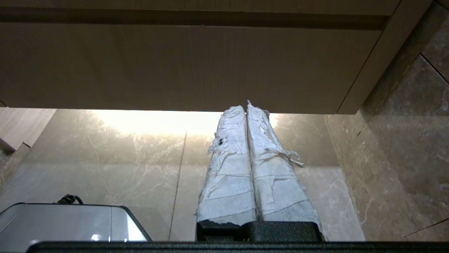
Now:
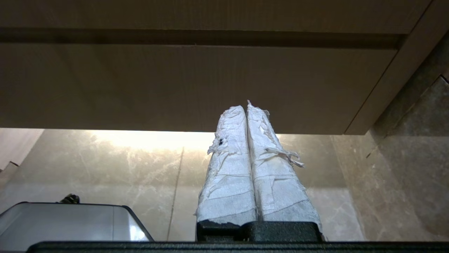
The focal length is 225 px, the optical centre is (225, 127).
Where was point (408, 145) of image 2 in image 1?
[393, 119]
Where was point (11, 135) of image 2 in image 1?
[24, 118]
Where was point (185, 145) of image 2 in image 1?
[188, 128]
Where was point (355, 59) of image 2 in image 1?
[345, 39]
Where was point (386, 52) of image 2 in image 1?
[372, 32]
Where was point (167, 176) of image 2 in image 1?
[172, 157]
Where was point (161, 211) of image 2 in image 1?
[167, 187]
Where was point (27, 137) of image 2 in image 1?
[39, 121]
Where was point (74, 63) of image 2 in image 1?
[92, 42]
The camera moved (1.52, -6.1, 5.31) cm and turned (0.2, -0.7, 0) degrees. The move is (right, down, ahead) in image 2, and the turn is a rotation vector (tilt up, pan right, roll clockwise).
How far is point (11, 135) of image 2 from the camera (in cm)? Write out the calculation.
Match in image 1: (24, 118)
Lens distortion: small
With the camera's turn undone = (24, 118) rotated by (-0.2, 0.7, 0) degrees = (29, 119)
Shift in x = 29 − 11 = 18 px
Pixels from centre = 29 − 225 = -196 px
Depth = (focal length × move right − pixels from centre × move ahead) ÷ shift = (225 × 1.52 − (-196) × 5.31) ÷ 18 = (342 − (-1040.76)) ÷ 18 = 1382.76 ÷ 18 = 76.8 cm
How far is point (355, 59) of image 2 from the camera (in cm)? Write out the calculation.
Match in image 1: (345, 39)
Lens distortion: small
With the camera's turn undone = (345, 39) rotated by (-0.2, 0.7, 0) degrees = (348, 39)
Shift in y = 39 − 59 = -20 px
Pixels from centre = 39 − 127 = -88 px
Depth = (focal length × move down − pixels from centre × move ahead) ÷ shift = (225 × (-6.1) − (-88) × 5.31) ÷ (-20) = (-1372.5 − (-467.28)) ÷ (-20) = -905.22 ÷ (-20) = 45.3 cm
